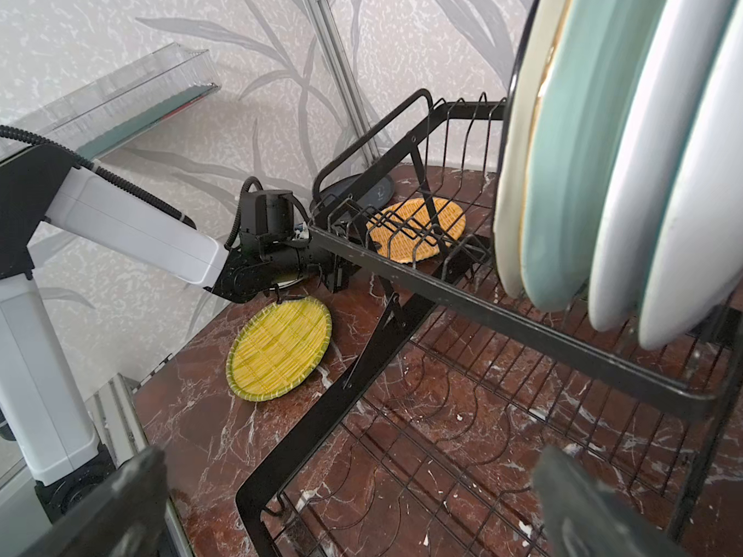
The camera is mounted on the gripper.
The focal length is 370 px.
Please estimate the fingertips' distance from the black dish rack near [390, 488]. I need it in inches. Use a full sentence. The distance separating the black dish rack near [390, 488] from the fingertips is 13.6 in.
